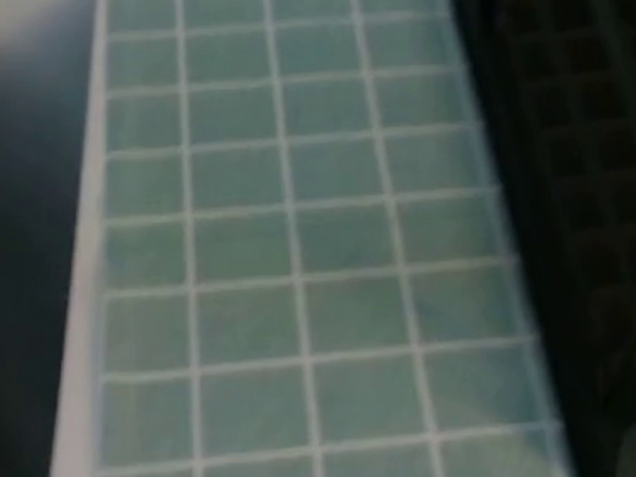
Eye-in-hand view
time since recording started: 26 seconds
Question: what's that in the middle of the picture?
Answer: it's a flat, pale green surface divided into rectangles by whitish lines.

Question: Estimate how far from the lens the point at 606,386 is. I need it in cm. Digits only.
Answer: 42.8

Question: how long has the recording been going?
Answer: it's been going for 26 seconds.

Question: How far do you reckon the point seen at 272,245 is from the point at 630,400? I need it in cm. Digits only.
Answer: 18.5

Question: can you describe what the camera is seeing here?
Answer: a blurry, dim view shows a greenish surface covered in a grid of pale lines, with a whitish strip along its left edge. the area to the left is dark, and on the right there's a nearly black area with a faint grid pattern.

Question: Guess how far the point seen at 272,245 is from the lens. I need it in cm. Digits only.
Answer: 51.3

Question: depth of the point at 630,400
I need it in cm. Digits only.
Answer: 42.9

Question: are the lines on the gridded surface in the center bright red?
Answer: no, they're whitish.

